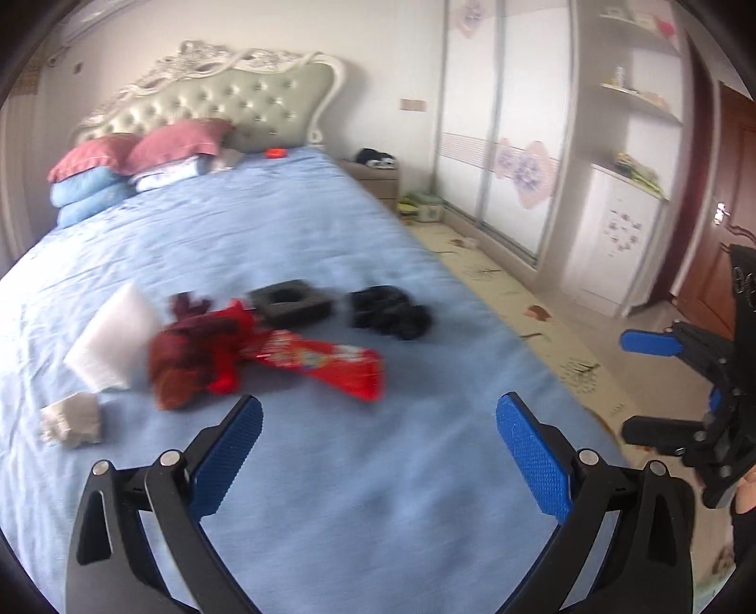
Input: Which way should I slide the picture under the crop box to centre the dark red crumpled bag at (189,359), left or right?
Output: right
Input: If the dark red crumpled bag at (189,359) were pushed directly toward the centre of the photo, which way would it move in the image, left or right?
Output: right
